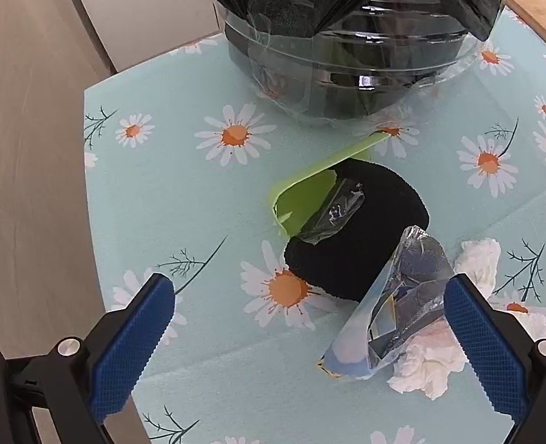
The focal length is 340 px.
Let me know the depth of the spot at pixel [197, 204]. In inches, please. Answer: 10.6 in
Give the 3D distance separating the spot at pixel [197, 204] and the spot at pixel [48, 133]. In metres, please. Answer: 0.540 m
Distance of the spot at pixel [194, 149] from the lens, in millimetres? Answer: 289 mm
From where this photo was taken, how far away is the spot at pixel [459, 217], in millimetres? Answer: 242 mm
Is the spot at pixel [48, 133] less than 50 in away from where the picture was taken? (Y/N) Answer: Y
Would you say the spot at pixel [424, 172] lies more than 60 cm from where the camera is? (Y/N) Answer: N
